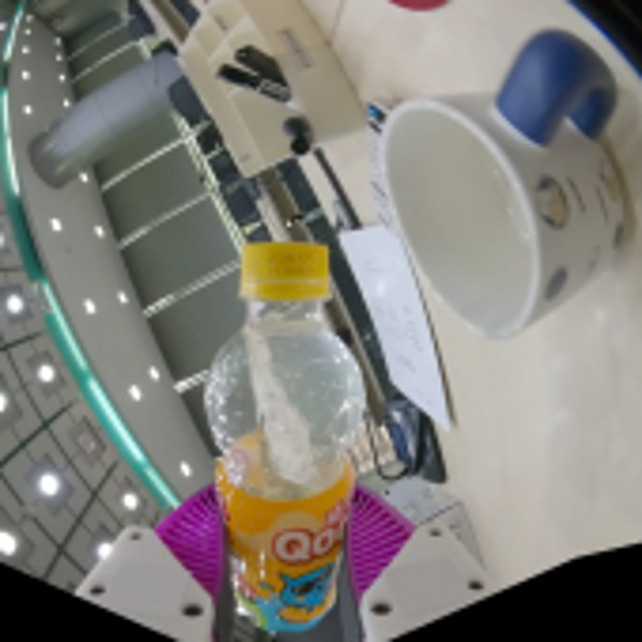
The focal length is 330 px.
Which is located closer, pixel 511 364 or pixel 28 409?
pixel 511 364

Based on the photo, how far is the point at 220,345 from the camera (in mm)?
5099

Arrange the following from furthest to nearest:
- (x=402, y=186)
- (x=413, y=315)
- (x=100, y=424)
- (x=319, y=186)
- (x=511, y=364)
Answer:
(x=100, y=424) → (x=319, y=186) → (x=413, y=315) → (x=511, y=364) → (x=402, y=186)

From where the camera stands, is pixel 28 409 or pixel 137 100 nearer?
pixel 28 409

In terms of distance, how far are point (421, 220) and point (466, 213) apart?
0.092ft

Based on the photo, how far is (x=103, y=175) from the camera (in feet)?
15.883

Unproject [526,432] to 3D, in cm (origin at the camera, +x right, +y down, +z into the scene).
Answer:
(18.8, 9.2, 24.0)

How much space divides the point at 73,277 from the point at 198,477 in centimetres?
320.9

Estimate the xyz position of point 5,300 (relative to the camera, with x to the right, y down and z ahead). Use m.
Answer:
(-2.685, -0.281, 1.838)

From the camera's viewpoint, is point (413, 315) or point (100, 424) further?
point (100, 424)

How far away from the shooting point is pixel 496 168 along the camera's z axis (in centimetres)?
14.6

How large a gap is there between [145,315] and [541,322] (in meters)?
5.647

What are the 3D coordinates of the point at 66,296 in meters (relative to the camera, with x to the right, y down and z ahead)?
(-2.787, -0.354, 2.849)

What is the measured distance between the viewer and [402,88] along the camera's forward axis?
0.192 m

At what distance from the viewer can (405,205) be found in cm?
15.2

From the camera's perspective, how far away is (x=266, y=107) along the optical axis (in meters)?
0.310

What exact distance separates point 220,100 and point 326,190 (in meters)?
0.245

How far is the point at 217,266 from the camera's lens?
5.128 meters

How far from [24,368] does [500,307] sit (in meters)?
3.036

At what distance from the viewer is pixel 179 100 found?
245.1cm

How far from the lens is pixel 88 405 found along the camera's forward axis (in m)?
2.556

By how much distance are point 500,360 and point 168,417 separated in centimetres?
466.0

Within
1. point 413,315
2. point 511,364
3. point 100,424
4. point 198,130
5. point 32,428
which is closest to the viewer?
point 511,364
